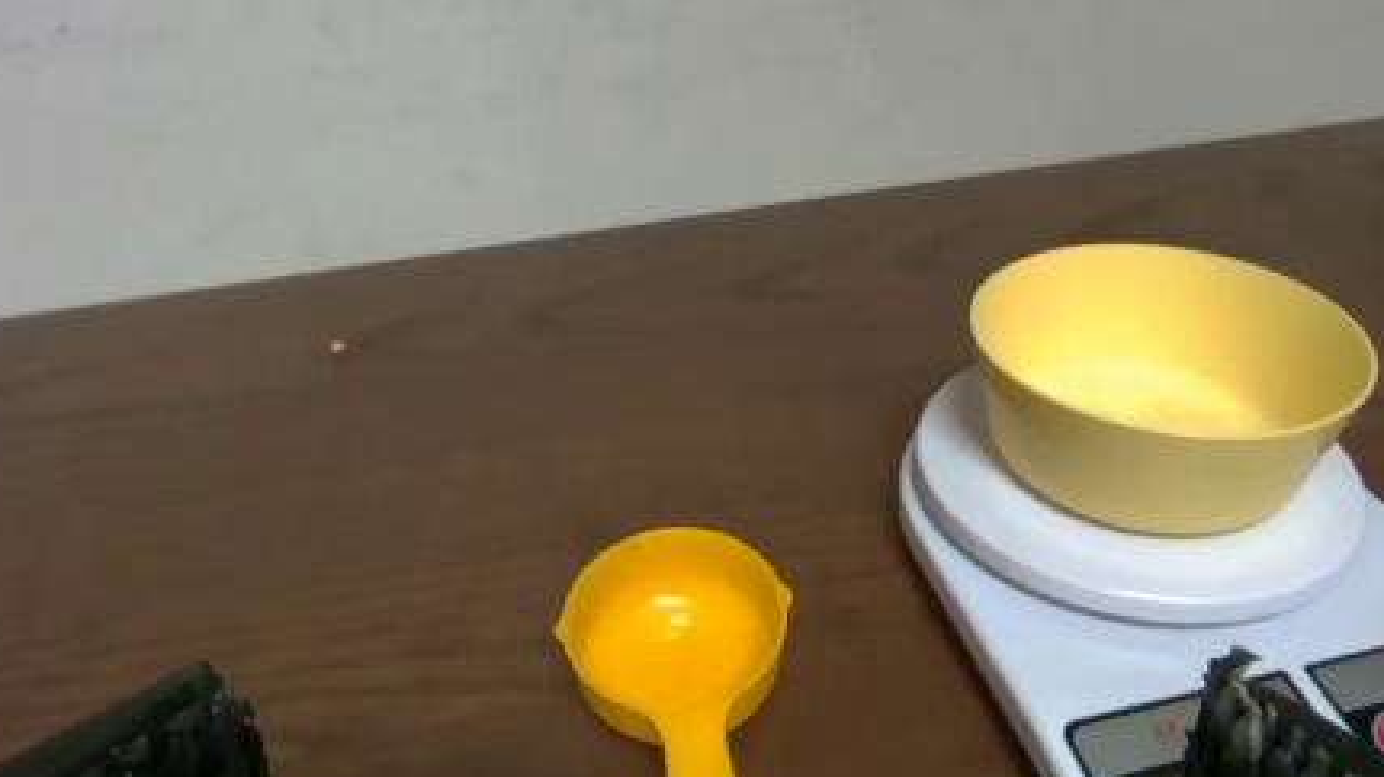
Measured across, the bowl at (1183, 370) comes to 11cm.
